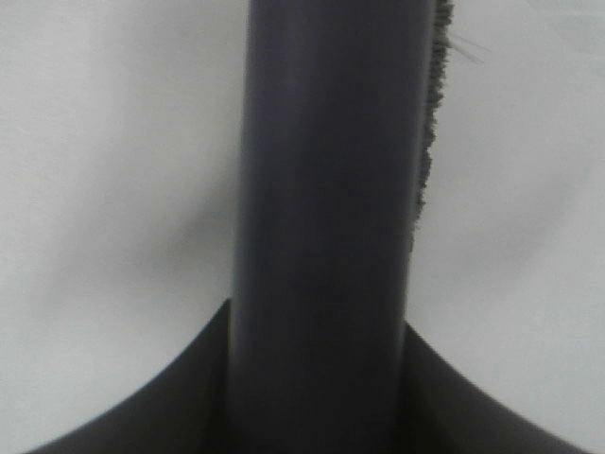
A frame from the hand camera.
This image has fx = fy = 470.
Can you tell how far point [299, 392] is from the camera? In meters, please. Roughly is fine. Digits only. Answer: 0.08
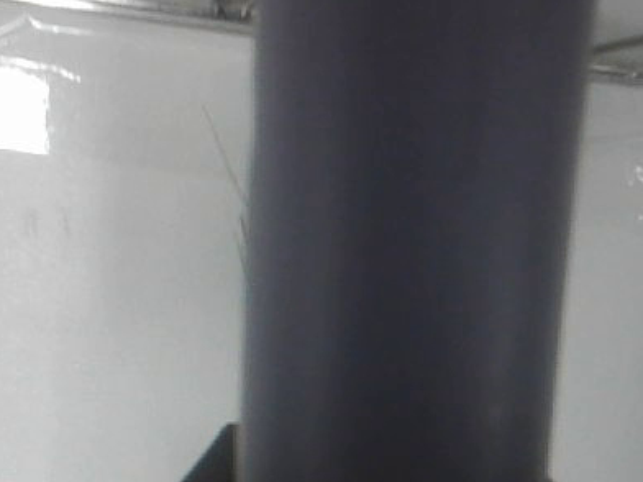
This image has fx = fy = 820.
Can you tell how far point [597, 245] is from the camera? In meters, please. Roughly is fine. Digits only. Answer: 0.19
